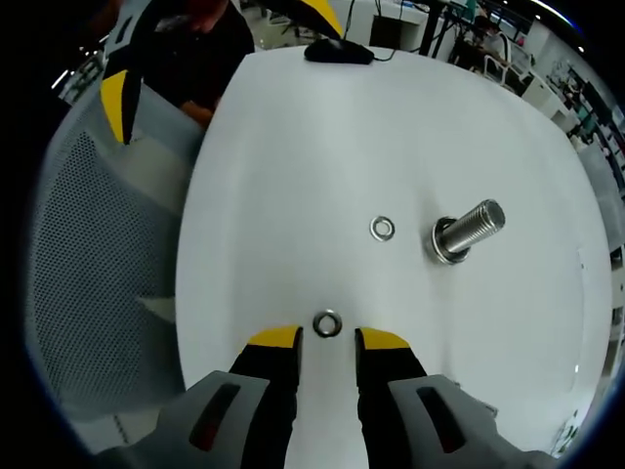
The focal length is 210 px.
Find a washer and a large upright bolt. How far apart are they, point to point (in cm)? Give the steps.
Washer: at (327, 323), depth ≈ 13.2 cm
Large upright bolt: at (468, 230), depth ≈ 10.0 cm
Offset across the image ≈ 10.4 cm
Depth offset = 13.2 − 10.0 = 3.2 cm
Distance = √(offset across the image² + depth offset²) = √(10.4² + 3.2²) = 10.9 cm
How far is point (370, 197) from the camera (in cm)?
16.0
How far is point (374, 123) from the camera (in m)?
0.19
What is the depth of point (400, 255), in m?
0.14
